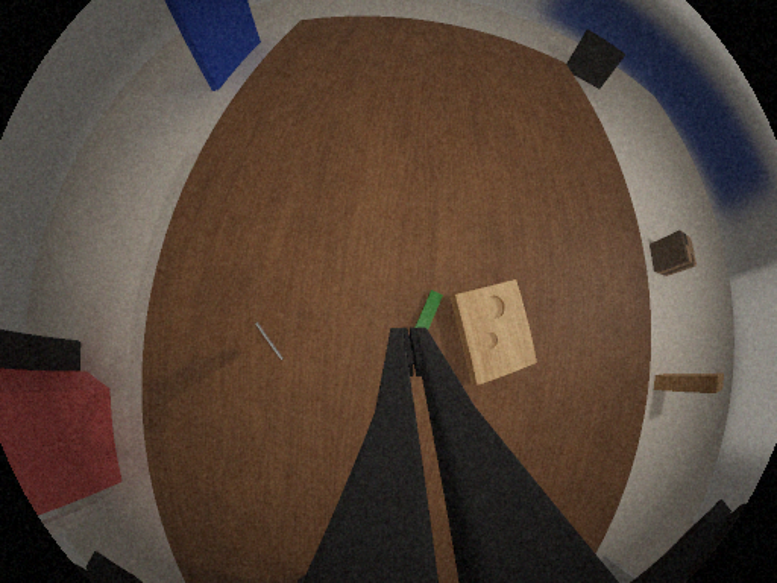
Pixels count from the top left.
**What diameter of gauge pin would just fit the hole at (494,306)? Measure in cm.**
2.3 cm.

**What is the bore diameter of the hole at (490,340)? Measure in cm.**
1.6 cm.

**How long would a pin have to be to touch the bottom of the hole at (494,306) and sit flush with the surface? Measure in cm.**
0.5 cm.

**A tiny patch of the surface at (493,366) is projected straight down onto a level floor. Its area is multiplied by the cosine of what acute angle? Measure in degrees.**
0 deg.

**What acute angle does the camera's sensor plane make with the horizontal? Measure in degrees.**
11 deg.

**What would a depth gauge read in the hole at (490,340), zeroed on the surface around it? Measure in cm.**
0.4 cm.

